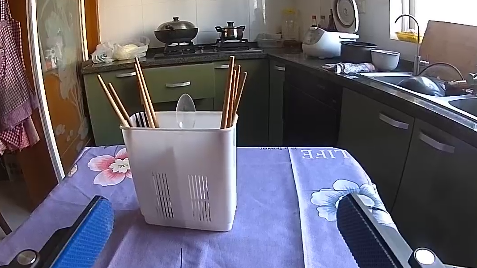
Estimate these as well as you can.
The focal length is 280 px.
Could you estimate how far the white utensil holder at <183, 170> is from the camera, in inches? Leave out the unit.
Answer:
13.0
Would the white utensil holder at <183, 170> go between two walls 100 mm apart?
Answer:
No
